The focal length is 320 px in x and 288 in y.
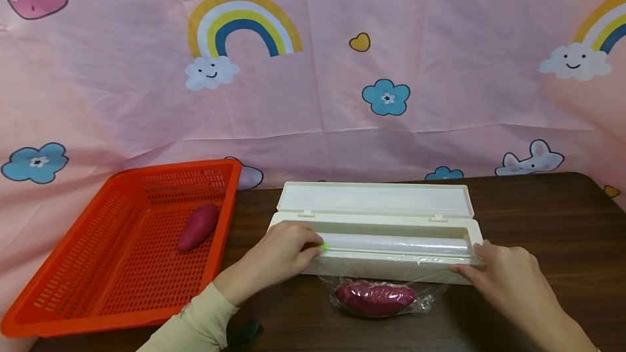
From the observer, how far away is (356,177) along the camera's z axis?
0.705m

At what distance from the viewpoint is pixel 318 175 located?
2.315 ft

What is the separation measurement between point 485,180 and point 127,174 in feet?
2.512

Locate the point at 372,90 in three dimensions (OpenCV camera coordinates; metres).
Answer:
(0.104, -0.167, 0.542)

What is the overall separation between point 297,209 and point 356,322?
0.215m

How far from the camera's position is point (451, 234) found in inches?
19.42

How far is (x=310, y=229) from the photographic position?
1.495 ft

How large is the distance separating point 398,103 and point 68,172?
0.598m

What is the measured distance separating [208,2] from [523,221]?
68.8 centimetres

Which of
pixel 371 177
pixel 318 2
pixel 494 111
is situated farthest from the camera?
pixel 371 177

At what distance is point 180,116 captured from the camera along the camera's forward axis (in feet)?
2.070

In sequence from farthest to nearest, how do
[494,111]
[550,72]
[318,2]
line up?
[494,111] → [550,72] → [318,2]

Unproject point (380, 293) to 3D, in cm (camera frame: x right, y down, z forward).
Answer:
(9.7, 18.5, 45.7)

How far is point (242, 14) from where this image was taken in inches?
19.01

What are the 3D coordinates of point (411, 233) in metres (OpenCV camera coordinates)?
(0.158, 0.102, 0.504)

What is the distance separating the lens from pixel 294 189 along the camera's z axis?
59.9cm

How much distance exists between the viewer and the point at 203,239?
2.042 feet

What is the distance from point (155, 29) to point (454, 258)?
59.3 centimetres

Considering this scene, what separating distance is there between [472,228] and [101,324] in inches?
22.20

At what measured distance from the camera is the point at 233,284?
39.0 centimetres

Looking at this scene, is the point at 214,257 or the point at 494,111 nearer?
the point at 214,257

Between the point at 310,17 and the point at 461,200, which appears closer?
the point at 310,17

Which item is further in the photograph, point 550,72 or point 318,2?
point 550,72
